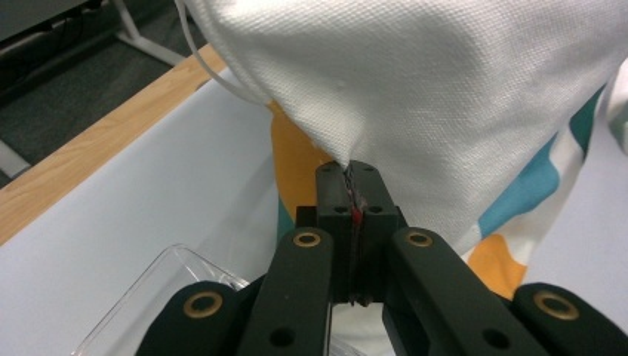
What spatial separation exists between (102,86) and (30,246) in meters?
1.415

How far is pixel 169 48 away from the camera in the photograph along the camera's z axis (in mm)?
1574

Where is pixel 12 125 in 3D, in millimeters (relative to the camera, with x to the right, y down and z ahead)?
(-1221, -215, 1293)

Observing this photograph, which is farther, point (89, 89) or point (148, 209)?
point (89, 89)

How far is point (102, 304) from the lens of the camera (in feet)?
0.794

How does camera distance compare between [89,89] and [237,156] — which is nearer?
[237,156]

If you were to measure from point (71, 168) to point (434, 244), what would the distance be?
0.404 meters

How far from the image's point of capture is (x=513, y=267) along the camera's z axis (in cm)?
23.0

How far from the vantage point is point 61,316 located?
0.238 metres

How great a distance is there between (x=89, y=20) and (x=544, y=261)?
7.343ft

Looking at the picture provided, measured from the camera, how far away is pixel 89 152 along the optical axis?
36.3cm

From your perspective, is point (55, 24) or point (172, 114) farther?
point (55, 24)

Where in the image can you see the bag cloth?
(445, 89)

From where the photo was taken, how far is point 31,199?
327mm

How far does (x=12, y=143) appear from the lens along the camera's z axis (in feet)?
4.040

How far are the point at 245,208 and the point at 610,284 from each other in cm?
29.1

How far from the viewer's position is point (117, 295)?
0.806ft

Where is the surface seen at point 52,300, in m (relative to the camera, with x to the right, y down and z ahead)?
(-0.201, 0.094, 0.245)
